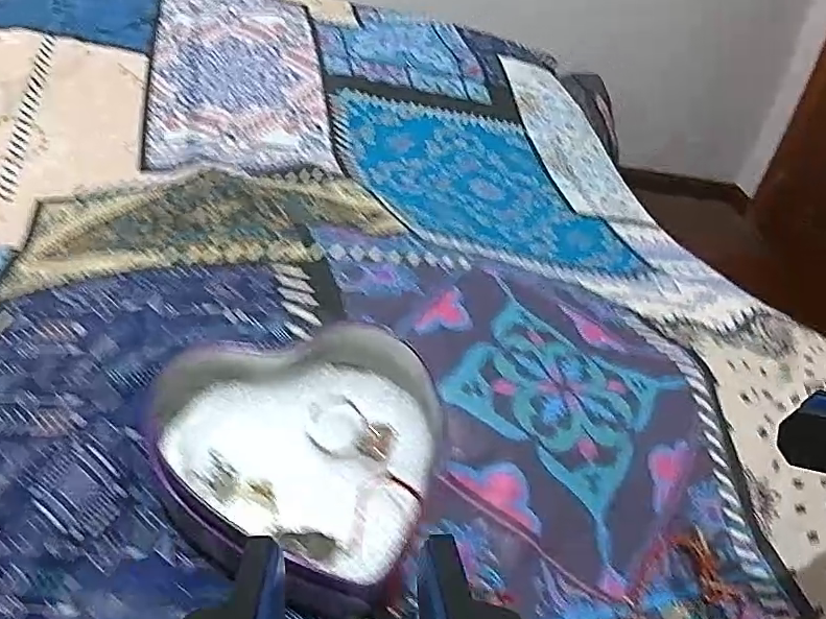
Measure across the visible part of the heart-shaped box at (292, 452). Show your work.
Actual size ~ 9.5 cm
Edge pixels: (147, 404), (425, 496)
Size in the image = sqrt((425 - 147)**2 + (496 - 404)**2) = 293 px
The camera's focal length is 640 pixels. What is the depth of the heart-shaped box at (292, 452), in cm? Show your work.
Depth = focal length * actual size / size in the image = 640 * 9.5 / 293 = 20.8 cm
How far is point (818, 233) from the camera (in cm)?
163.1
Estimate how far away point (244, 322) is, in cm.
25.9
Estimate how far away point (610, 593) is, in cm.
23.9
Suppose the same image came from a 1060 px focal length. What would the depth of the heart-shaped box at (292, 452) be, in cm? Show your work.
Depth = focal length * actual size / size in the image = 1060 * 9.5 / 293 = 34.4 cm
